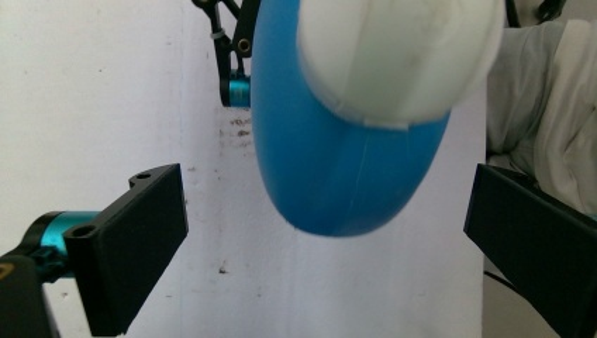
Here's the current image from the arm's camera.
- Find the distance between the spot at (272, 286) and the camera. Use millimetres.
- Around 295 mm
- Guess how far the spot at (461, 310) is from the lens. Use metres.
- Around 0.298 m
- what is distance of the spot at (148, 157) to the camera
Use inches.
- Around 11.6 in
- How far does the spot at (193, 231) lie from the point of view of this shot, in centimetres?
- Around 29.4 cm
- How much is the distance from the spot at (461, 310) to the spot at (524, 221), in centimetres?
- Around 27.4 cm
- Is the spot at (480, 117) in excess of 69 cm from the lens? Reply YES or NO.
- NO
